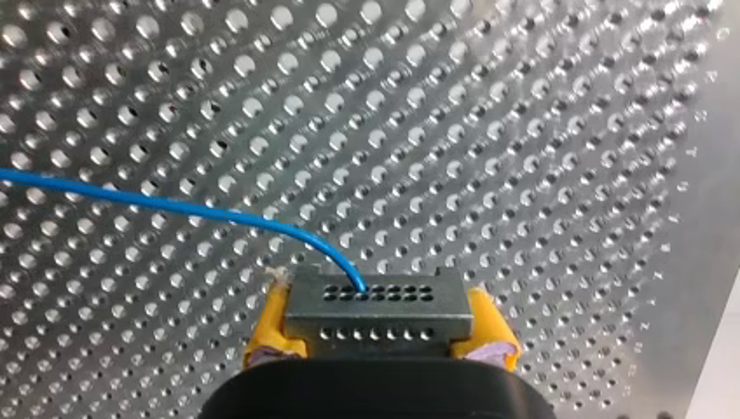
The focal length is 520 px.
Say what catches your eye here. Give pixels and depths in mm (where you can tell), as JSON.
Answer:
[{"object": "blue cable", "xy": [175, 205]}, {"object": "grey connector", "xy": [376, 304], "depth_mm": 130}, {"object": "perforated table", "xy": [522, 131], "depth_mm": 267}]

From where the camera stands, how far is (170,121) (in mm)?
259

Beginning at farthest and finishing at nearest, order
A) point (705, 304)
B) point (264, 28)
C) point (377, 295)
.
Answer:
point (705, 304) > point (264, 28) > point (377, 295)

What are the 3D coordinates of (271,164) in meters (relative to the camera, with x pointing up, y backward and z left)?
(0.031, -0.272, 0.052)

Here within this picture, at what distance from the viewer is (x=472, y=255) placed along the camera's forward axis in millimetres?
304

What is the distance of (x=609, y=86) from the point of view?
257mm

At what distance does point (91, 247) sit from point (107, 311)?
0.046 metres

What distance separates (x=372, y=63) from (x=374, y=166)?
53 mm

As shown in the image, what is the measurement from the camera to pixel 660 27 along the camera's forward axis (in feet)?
0.799

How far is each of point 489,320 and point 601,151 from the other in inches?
6.98

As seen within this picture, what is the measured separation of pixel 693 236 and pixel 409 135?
6.96 inches

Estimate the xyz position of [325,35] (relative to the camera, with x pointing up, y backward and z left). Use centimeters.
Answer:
(8.6, -24.1, 2.1)

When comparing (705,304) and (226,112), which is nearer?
(226,112)

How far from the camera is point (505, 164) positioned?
27.6 centimetres

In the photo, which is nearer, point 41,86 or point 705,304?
point 41,86

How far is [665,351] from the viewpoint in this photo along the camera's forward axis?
0.346m

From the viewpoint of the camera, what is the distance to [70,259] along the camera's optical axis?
29.9cm

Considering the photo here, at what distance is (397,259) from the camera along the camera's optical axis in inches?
11.95
